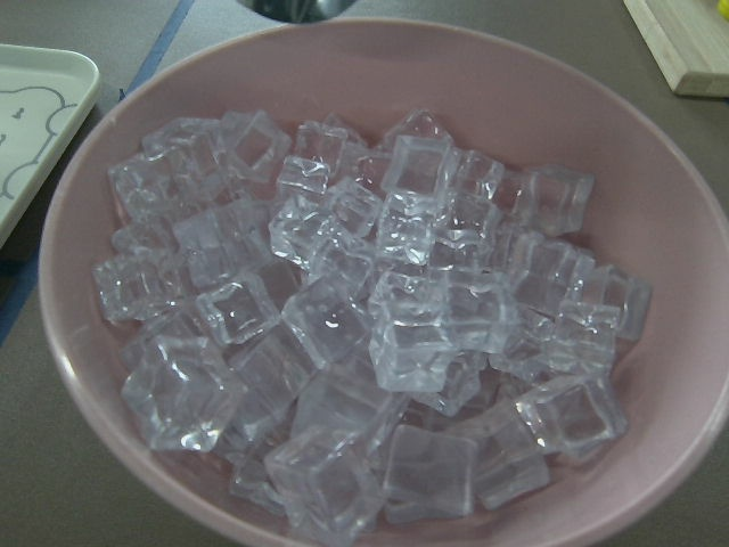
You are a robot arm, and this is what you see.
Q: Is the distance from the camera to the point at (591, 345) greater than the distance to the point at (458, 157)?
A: No.
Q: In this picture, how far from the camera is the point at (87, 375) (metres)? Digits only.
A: 0.125
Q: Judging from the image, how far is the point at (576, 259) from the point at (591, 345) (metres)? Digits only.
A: 0.037
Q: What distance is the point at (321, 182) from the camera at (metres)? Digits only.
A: 0.205
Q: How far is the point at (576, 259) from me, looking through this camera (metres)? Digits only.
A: 0.194
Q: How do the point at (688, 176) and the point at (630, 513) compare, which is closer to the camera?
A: point at (630, 513)
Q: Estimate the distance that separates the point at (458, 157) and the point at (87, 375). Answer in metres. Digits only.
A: 0.154
